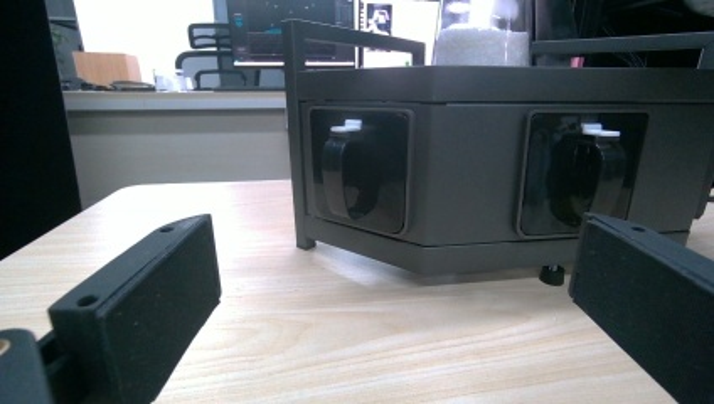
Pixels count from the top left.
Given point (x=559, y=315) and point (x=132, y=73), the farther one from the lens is point (x=132, y=73).
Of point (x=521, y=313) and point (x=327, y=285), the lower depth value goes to point (x=521, y=313).
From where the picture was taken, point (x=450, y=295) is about 0.251 m away.
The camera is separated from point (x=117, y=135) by 1.470 m.
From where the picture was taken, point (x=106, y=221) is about 0.396 m away.
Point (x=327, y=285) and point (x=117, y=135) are 1.571 m apart.
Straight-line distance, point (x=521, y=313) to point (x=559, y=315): 0.024 m.
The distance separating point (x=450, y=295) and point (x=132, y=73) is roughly 3.936 m.
